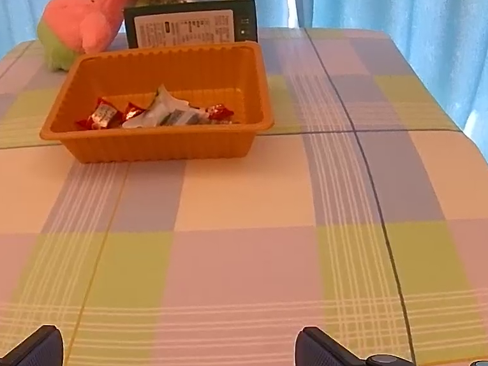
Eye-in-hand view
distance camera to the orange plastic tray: 671 mm.
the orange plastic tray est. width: 268 mm.
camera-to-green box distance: 669 mm.
